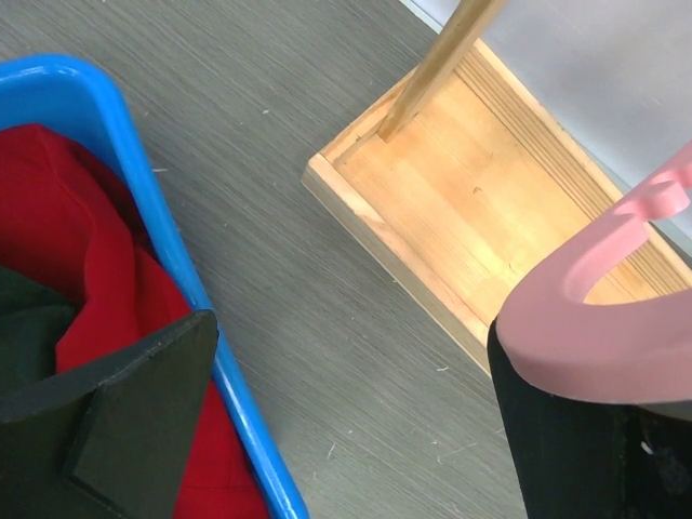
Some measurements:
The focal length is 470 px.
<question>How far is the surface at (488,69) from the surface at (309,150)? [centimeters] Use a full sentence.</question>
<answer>A straight line from the surface at (488,69) to the surface at (309,150) would be 21.0cm long.</answer>
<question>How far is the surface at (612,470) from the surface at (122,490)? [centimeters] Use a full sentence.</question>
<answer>A straight line from the surface at (612,470) to the surface at (122,490) would be 9.1cm long.</answer>
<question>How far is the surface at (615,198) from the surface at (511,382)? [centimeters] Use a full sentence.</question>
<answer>A straight line from the surface at (615,198) to the surface at (511,382) would be 45.7cm long.</answer>
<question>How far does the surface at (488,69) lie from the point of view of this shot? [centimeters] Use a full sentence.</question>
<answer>The camera sees the surface at (488,69) at a depth of 49.4cm.</answer>
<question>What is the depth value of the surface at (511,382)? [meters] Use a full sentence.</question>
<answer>Looking through the camera, the surface at (511,382) is about 0.125m away.</answer>
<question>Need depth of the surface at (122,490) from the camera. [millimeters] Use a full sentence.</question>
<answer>The surface at (122,490) sits 92mm from the camera.</answer>
